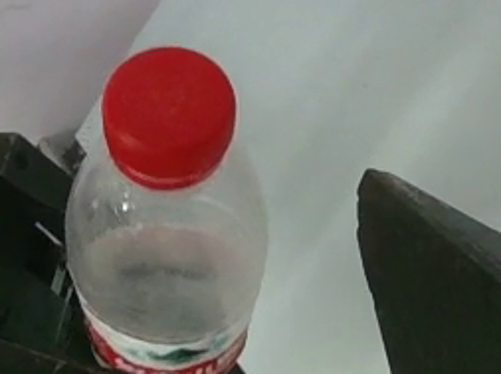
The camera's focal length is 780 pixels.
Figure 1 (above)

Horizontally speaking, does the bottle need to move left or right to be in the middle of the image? Right
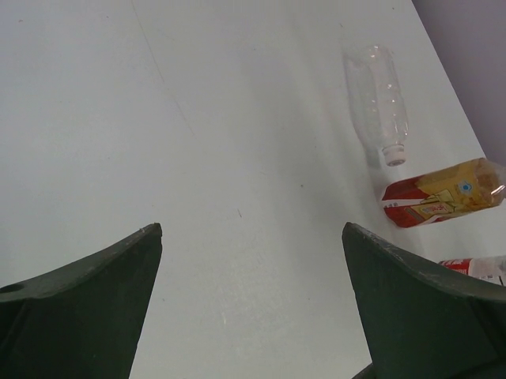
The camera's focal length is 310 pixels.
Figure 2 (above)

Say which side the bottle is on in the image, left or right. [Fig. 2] Right
